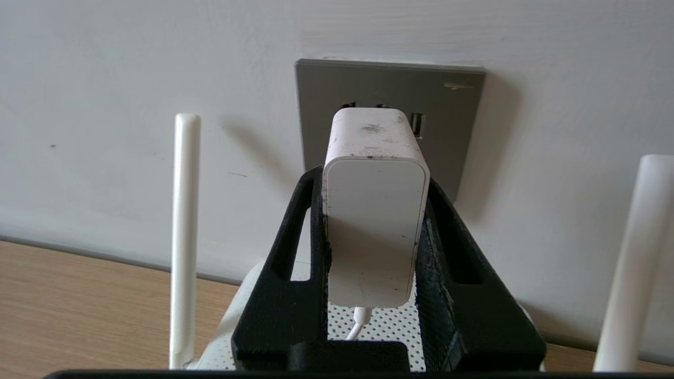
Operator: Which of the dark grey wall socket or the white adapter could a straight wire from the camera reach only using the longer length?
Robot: the dark grey wall socket
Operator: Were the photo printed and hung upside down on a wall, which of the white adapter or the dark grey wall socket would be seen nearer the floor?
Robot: the dark grey wall socket
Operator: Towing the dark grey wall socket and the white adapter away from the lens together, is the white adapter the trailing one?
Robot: yes
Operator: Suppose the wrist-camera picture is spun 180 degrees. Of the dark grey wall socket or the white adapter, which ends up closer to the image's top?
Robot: the white adapter
